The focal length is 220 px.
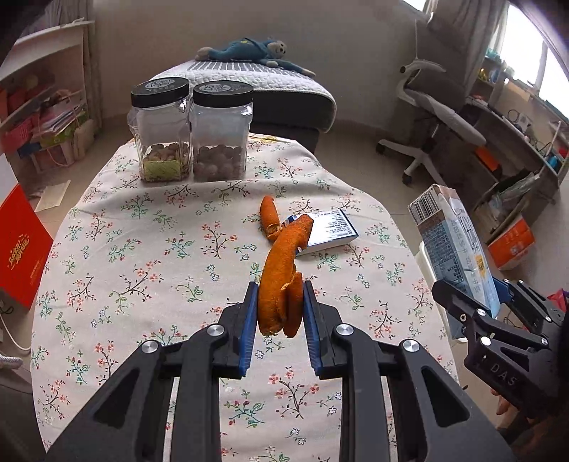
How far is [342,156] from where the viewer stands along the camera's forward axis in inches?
42.22

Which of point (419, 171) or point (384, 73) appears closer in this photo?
point (384, 73)

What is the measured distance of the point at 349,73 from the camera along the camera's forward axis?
3.240ft

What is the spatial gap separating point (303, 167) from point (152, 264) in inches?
12.91

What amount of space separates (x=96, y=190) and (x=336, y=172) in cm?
91.1

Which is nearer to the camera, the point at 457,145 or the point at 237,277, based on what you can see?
the point at 237,277

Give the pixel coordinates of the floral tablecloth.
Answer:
[142,256]

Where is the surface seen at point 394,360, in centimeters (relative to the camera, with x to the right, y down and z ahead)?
(4.2, 4.6, 6.3)

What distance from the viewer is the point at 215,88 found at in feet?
0.852

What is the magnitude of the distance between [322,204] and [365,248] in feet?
0.348

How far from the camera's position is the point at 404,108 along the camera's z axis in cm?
111.0

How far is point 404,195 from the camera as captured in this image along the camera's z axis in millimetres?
974

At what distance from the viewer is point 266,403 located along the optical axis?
0.171 m

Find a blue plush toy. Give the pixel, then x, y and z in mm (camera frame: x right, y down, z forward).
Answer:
[256, 53], at (-93, -723, 645)

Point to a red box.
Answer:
(21,248)

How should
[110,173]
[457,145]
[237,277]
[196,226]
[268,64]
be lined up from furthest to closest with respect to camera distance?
[457,145]
[268,64]
[110,173]
[196,226]
[237,277]

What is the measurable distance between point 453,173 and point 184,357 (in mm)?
1866

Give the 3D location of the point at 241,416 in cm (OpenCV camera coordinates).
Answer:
(-3.8, 17.7, 15.7)

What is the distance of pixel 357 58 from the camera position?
35.54 inches

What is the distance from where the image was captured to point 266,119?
1.898 ft

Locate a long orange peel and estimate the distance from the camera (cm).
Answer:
(277, 280), 10.6 cm
